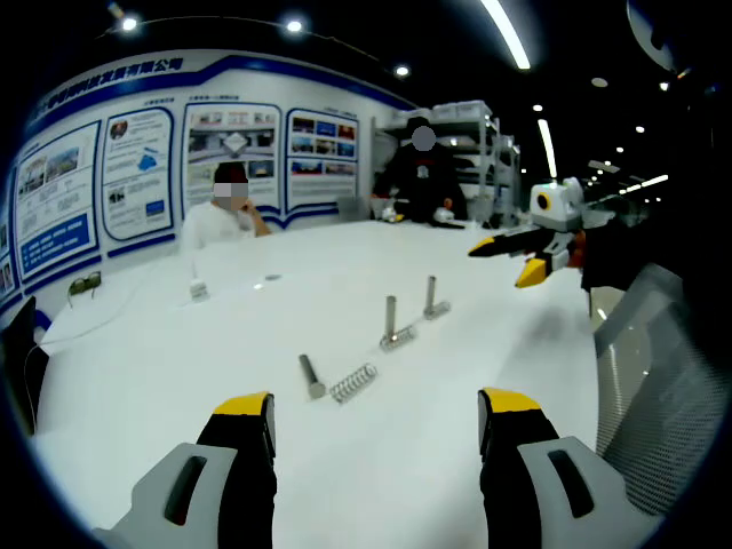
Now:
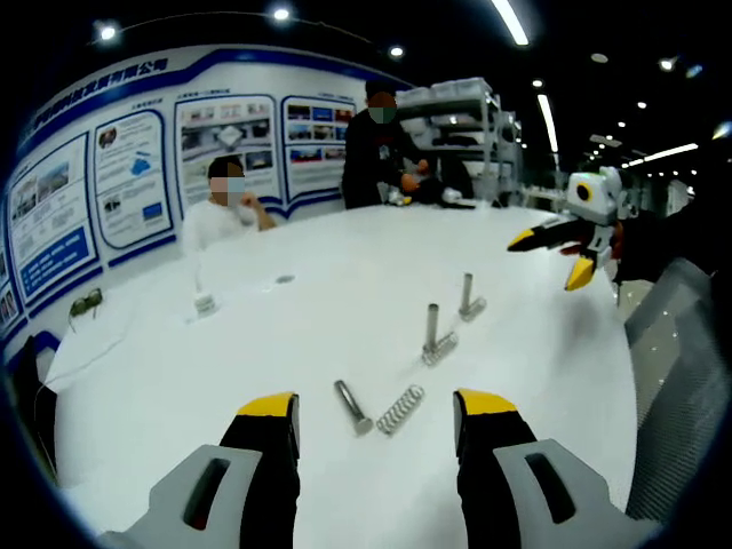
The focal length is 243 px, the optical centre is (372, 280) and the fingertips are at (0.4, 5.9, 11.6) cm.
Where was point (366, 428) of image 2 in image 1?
[319, 393]
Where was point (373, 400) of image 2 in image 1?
[330, 372]
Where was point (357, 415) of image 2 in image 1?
[312, 381]
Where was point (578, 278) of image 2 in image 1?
[529, 276]
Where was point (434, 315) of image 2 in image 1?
[392, 307]
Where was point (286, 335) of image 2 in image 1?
[267, 321]
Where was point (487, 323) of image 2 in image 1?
[450, 321]
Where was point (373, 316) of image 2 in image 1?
[344, 310]
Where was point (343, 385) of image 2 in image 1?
[306, 358]
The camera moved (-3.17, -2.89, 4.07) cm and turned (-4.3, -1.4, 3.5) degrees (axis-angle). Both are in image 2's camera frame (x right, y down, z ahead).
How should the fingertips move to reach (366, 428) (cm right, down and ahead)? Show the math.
In image 1: (319, 393)
Lens distortion: too large to triangulate
Depth by eye ≈ 17.2 cm
Right of the camera ≈ -0.5 cm
Down from the camera ≈ 12.0 cm
Offset = (right, down, depth) − fingertips = (-0.5, 12.0, 17.2) − (0.4, 5.9, 11.6) = (-0.9, 6.1, 5.6) cm
Would the fingertips close on that exact spot? no
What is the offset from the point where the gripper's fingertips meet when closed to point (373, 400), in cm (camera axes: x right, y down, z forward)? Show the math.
In image 1: (330, 372)
Lens distortion: too large to triangulate
Depth by eye ≈ 20.3 cm
Right of the camera ≈ 0.1 cm
Down from the camera ≈ 11.0 cm
Offset = (right, down, depth) − fingertips = (0.1, 11.0, 20.3) − (0.4, 5.9, 11.6) = (-0.3, 5.1, 8.7) cm
Would the fingertips close on that exact spot? no
